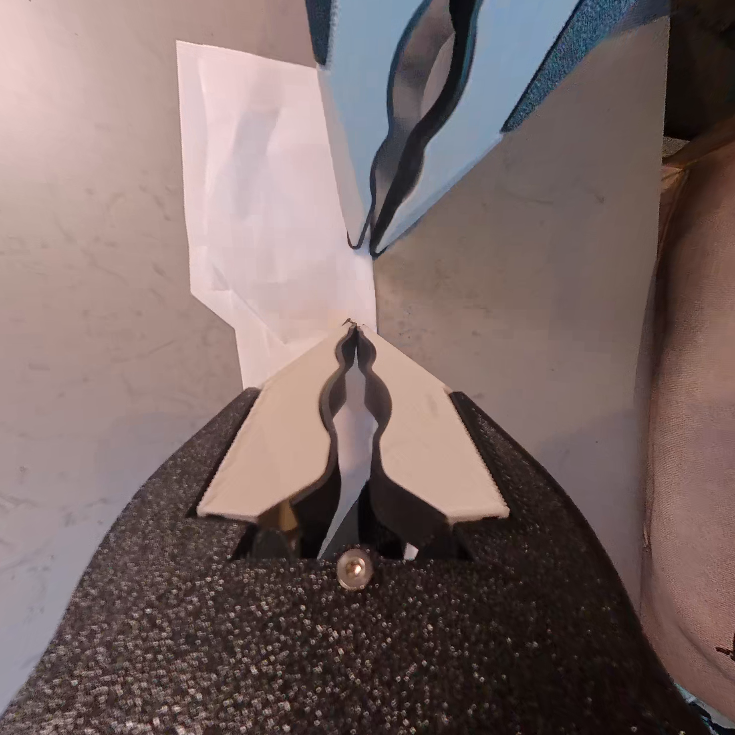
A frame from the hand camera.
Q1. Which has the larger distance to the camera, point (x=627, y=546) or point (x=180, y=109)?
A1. point (x=627, y=546)

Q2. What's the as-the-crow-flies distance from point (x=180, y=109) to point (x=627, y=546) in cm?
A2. 33.4

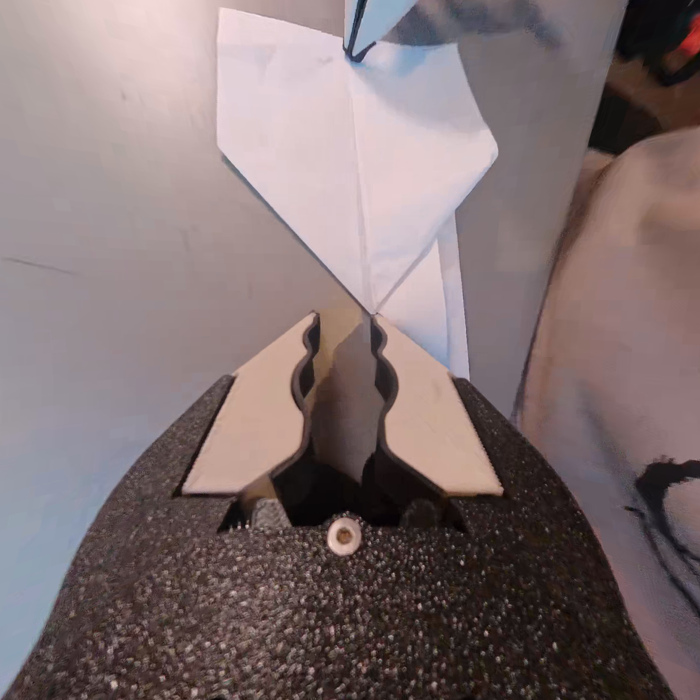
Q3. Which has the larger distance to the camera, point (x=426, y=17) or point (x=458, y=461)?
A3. point (x=426, y=17)

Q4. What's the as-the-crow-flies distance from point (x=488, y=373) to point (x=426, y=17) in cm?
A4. 24.5

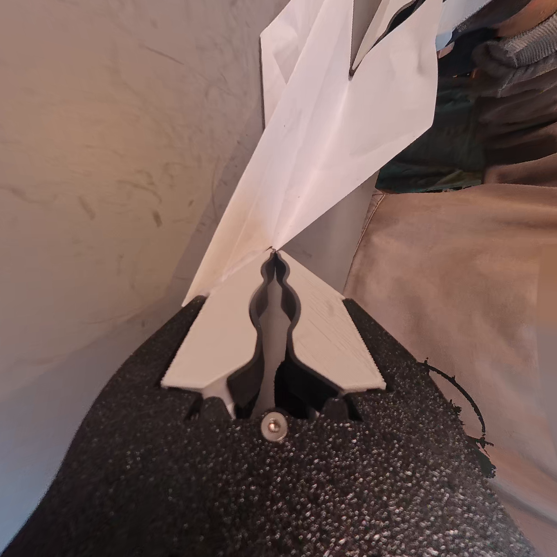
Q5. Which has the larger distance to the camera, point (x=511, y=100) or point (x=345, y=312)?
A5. point (x=511, y=100)

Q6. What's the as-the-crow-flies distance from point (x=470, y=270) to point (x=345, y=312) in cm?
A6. 26.3

